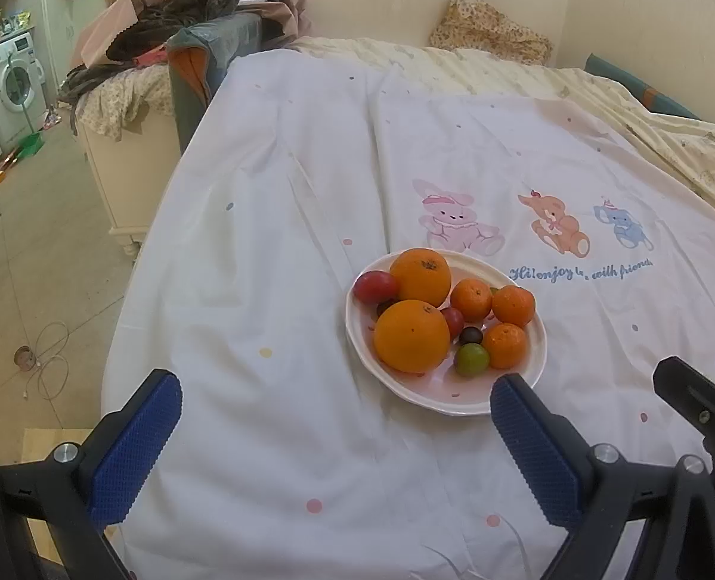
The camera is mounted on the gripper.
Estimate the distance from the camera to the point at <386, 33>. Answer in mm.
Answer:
1380 millimeters.
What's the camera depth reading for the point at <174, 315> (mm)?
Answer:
296 millimeters.
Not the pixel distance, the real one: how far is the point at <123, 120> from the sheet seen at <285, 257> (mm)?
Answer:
585 millimeters.
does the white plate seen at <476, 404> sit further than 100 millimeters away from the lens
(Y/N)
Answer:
Y.
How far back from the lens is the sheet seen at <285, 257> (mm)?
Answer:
369 millimeters.
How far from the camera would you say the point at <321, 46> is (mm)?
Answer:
863 millimeters.
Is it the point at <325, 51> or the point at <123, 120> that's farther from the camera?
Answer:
The point at <325, 51>.
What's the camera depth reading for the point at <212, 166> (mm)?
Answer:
417 millimeters.
